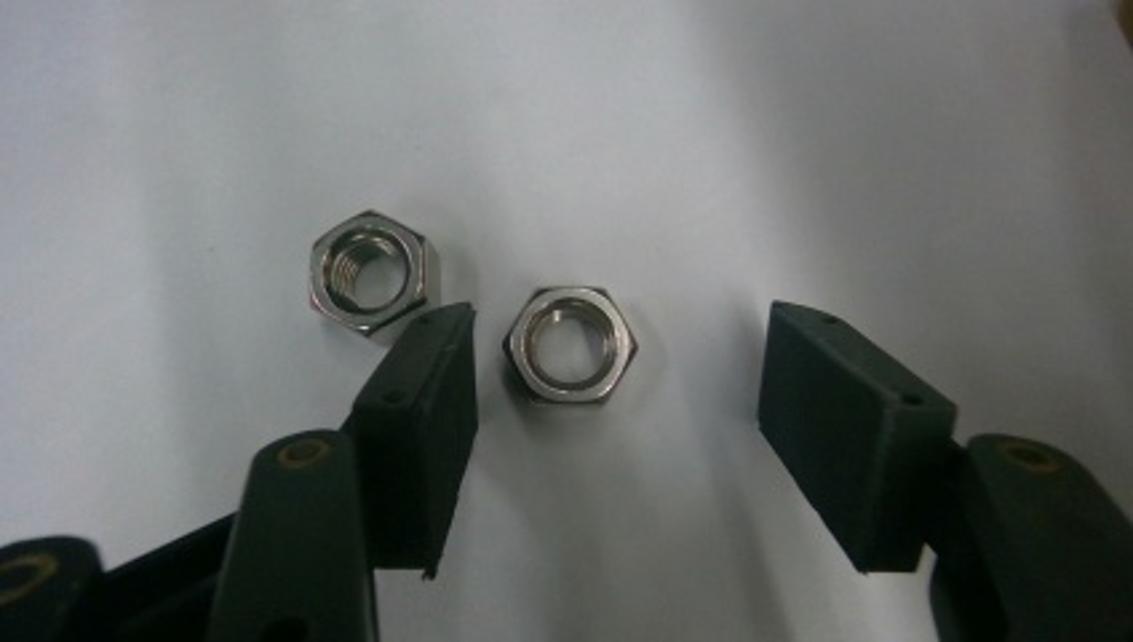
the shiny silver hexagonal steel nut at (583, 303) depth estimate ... 10.0 cm
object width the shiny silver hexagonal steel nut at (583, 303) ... 2.3 cm
